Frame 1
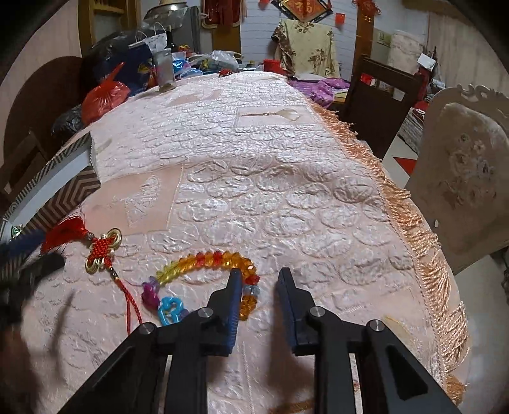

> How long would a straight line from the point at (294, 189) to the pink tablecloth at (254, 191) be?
Roughly 3.7 centimeters in a straight line.
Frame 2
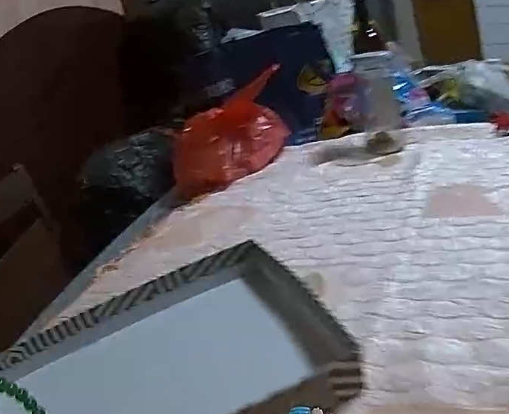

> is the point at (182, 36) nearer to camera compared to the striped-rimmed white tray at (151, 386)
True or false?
false
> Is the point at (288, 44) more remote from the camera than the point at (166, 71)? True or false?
false
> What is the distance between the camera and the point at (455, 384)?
Approximately 26.7 centimeters.
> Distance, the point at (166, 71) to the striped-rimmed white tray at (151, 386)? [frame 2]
They're about 132.5 centimeters apart.
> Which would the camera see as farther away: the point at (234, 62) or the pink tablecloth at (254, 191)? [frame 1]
The point at (234, 62), by depth.
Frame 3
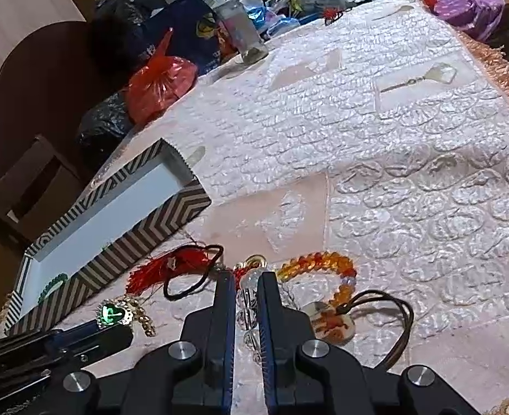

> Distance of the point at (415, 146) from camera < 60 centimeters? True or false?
true
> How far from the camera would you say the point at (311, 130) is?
40.3 centimeters or so.
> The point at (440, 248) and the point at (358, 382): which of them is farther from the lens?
Farther: the point at (440, 248)
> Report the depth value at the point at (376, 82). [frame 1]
Depth: 198.7 centimeters.
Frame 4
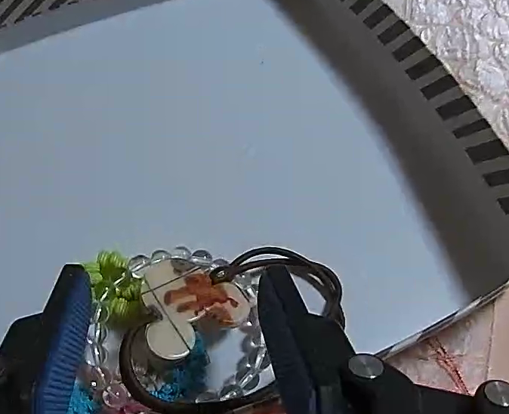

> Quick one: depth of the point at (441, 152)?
That's 18.4 centimeters.
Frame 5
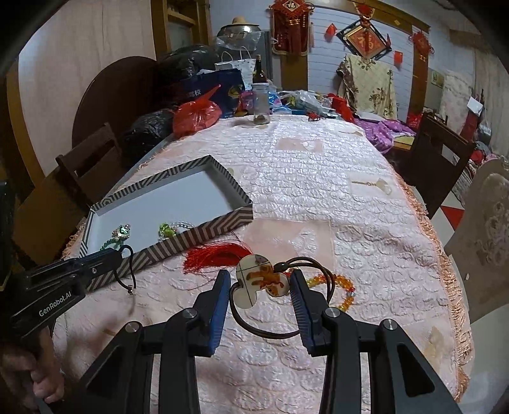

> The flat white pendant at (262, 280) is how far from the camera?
Maybe 11.7 centimeters.
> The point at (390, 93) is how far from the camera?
It's 188.0 centimeters away.
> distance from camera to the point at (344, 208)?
The point at (344, 208) sits about 34.0 centimeters away.
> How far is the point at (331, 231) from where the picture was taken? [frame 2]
53.6 centimeters.
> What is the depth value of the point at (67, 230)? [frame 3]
53.4 centimeters, roughly.
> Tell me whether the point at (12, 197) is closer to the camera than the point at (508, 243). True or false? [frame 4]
false
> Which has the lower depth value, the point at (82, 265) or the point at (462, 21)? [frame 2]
Closer: the point at (82, 265)
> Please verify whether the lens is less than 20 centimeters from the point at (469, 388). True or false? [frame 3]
true
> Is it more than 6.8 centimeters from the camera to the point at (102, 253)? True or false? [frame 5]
true
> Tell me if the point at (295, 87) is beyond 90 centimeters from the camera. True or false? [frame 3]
false
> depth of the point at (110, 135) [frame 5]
Close to 72.9 centimeters.
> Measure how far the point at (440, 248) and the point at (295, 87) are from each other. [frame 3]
Looks like 40.6 centimeters.
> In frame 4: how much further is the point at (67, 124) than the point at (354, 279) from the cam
3.6 centimeters.
